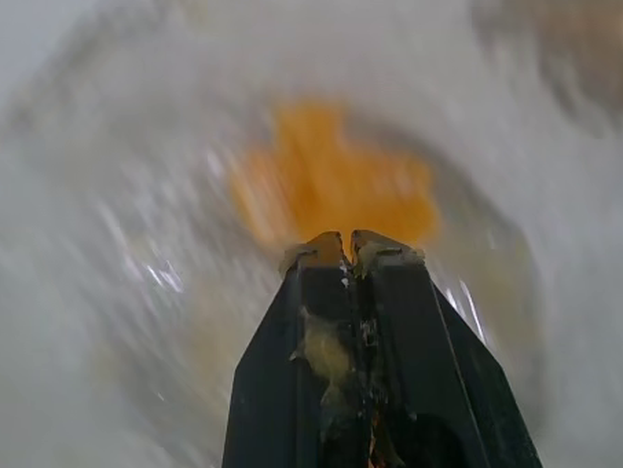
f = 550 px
> Under 10 cm from the camera, the segment at pixel (329, 185)?
no
> Now find how far point (206, 412) is from the segment at pixel (329, 185). Use centimeters. Tell me briefly.
Straight line: 8.1 cm.
> How far does the camera sit from point (206, 412)? Use centimeters. Tell me briefly.
16.9 cm, roughly.
